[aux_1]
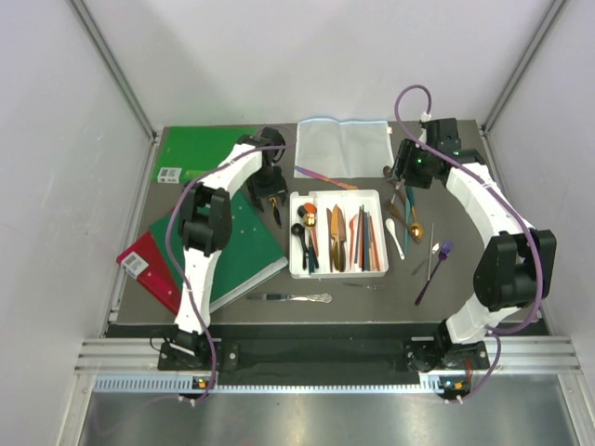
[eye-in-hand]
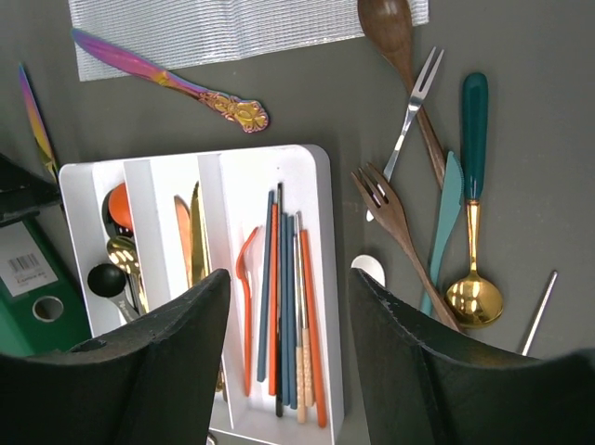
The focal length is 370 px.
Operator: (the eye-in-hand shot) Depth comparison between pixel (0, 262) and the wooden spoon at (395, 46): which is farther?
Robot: Pixel (0, 262)
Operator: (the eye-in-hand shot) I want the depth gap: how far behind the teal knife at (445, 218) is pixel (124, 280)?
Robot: 11.8 cm
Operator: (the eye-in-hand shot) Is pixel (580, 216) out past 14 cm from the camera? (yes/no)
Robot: Yes
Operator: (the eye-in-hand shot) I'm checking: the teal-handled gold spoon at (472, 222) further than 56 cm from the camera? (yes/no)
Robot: No
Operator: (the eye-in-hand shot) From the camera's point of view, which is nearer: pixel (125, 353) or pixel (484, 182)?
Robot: Pixel (125, 353)
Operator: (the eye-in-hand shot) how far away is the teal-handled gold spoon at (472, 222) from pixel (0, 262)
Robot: 45.7 cm
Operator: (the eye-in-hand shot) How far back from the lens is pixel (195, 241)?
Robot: 34.5 cm
